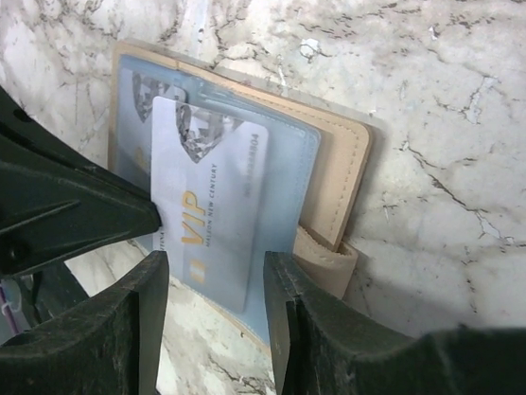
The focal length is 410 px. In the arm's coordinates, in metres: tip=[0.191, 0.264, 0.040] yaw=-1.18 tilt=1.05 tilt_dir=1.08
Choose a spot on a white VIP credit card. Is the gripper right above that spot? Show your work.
White VIP credit card: at (208, 146)
Going straight down, the gripper lands at: (248, 251)
Error right in the picture ≈ -0.011 m
Error up in the picture ≈ 0.040 m
Picture right, in the arm's axes = (cos(yaw), sin(yaw)) = (cos(-1.18), sin(-1.18)) = (0.381, -0.925)
Picture up, in the arm's axes = (-sin(yaw), cos(yaw)) = (0.925, 0.381)
Move = error right · picture right + error up · picture up = -0.011 · (0.381, -0.925) + 0.040 · (0.925, 0.381) = (0.033, 0.025) m
Goal = tip + move = (0.191, 0.264) + (0.033, 0.025) = (0.224, 0.289) m
Distance to move = √(0.033² + 0.025²) = 0.041 m
Lined up (within 0.02 m)? 0.041 ≥ 0.02, so no
